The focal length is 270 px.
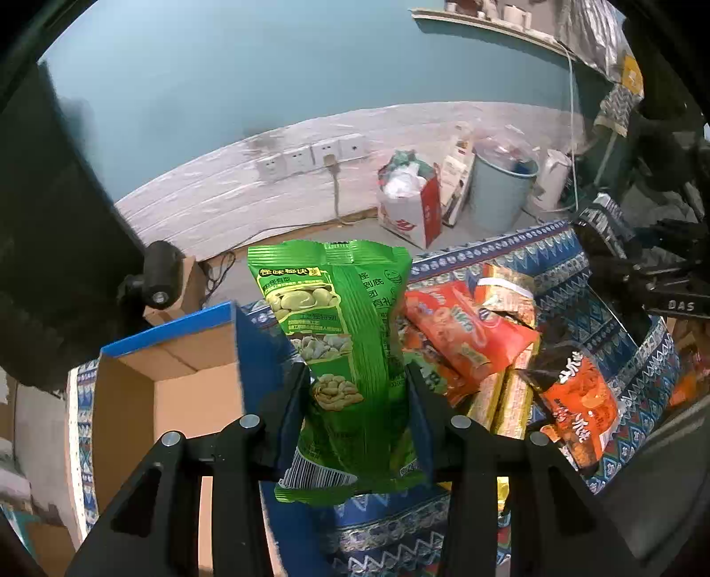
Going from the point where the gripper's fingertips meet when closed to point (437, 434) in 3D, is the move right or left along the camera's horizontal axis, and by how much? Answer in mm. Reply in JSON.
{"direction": "right", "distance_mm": 25}

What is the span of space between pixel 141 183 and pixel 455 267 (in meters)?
0.882

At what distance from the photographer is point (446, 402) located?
8.6 cm

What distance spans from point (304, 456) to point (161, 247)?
93.8 cm

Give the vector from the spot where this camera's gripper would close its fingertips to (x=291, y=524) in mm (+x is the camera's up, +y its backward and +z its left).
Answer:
(-146, -27, 49)

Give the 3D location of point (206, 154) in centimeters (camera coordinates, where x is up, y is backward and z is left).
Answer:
(41.5, -61.8, 42.2)

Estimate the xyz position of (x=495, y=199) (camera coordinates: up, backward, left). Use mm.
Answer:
(332, -780, -479)

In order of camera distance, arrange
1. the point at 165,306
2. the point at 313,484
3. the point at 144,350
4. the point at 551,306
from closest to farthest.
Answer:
the point at 313,484 < the point at 144,350 < the point at 551,306 < the point at 165,306

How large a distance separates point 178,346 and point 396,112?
2.658ft

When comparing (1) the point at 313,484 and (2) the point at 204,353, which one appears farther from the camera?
(2) the point at 204,353

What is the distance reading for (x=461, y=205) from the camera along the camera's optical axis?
868mm

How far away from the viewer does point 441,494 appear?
0.214 meters

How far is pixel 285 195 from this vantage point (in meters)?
0.823

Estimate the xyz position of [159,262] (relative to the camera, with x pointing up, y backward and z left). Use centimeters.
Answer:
(11.7, -70.9, 62.1)

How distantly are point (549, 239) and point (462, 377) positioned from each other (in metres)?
0.310

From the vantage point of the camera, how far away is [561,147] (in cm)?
85.4

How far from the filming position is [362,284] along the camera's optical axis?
10.5cm

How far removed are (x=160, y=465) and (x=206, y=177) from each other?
843 millimetres

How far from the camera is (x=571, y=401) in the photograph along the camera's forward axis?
0.610ft

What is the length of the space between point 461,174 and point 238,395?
86.6cm

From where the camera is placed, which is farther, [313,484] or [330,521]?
[330,521]

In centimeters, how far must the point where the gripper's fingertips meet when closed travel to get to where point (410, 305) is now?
20.3

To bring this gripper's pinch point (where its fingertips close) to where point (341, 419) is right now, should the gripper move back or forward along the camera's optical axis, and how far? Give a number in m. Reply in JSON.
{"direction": "back", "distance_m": 0.037}

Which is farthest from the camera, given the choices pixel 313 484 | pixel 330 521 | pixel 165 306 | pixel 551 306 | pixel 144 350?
pixel 165 306

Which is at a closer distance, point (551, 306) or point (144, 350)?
point (144, 350)

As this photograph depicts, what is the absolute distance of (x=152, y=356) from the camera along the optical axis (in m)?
0.267

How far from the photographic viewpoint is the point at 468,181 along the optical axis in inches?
31.27
